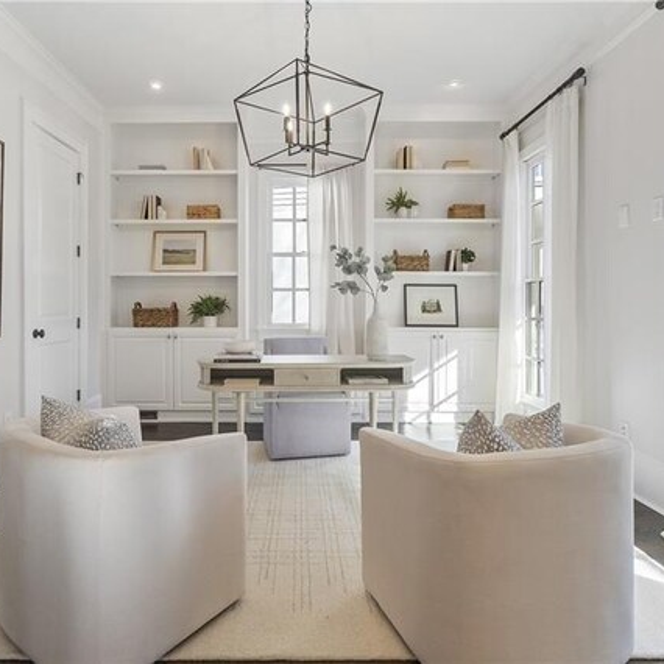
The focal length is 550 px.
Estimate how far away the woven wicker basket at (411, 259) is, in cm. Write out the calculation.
Edge pixels: (392, 261), (430, 260)
True span ≈ 34.9 cm
Span in pixels = sqrt((430 - 392)^2 + (261 - 260)^2) = 38 px
Depth = focal length * true span / span in pixels = 550 * 34.9 / 38 = 505.1 cm
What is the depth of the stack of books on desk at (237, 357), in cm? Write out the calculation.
Edge pixels: (212, 358), (261, 358)
True span ≈ 29.4 cm
Span in pixels = 261 - 212 = 49 px
Depth = focal length * true span / span in pixels = 550 * 29.4 / 49 = 330.0 cm
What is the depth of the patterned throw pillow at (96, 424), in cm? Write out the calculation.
Edge pixels: (40, 415), (140, 442)
True span ≈ 32.5 cm
Span in pixels = sqrt((140 - 40)^2 + (442 - 415)^2) = 104 px
Depth = focal length * true span / span in pixels = 550 * 32.5 / 104 = 171.9 cm
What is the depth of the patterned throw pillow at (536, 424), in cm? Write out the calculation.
Edge pixels: (501, 427), (563, 427)
True span ≈ 19.0 cm
Span in pixels = 563 - 501 = 62 px
Depth = focal length * true span / span in pixels = 550 * 19.0 / 62 = 168.5 cm
